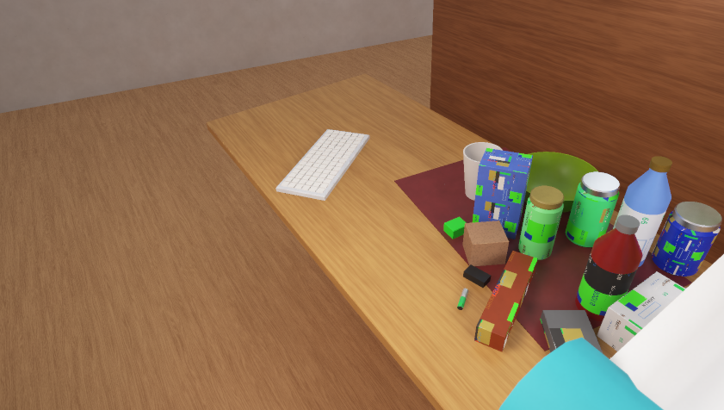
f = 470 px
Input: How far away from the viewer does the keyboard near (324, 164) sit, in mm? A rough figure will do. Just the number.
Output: 1183
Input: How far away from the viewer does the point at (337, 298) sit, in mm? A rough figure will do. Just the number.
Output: 1748
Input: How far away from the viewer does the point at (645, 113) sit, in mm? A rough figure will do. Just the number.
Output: 1191
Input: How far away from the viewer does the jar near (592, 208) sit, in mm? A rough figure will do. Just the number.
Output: 856
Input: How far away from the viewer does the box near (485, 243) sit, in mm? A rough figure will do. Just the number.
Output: 859
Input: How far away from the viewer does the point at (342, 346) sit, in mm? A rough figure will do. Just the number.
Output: 1579
